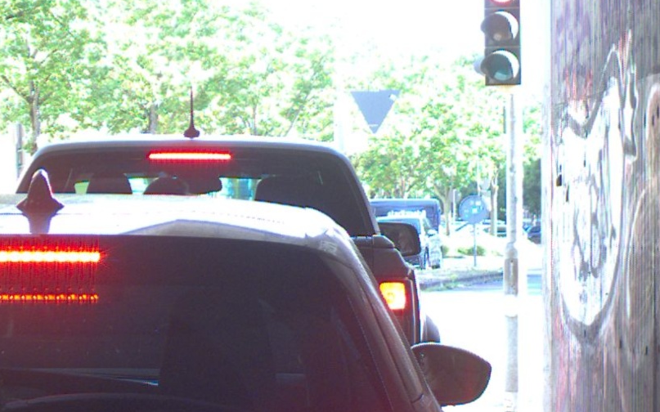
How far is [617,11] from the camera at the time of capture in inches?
544

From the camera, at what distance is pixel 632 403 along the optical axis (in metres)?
13.2

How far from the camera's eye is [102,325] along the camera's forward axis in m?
4.77

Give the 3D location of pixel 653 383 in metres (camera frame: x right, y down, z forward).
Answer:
(1.46, 0.80, 12.64)

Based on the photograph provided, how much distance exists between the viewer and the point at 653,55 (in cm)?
1263

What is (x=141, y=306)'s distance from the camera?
4.70 m

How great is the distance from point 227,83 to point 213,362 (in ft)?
242

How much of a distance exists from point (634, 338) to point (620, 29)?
5.23ft

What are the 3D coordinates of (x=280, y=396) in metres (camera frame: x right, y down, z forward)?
(-0.08, 0.31, 4.58)

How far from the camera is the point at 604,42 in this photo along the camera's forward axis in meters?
14.5

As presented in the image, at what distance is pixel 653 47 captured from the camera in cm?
1265

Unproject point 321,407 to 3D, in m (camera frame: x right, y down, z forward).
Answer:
(-0.02, 0.33, 4.56)

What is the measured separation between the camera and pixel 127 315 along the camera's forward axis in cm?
475

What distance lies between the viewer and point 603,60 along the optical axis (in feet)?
47.4
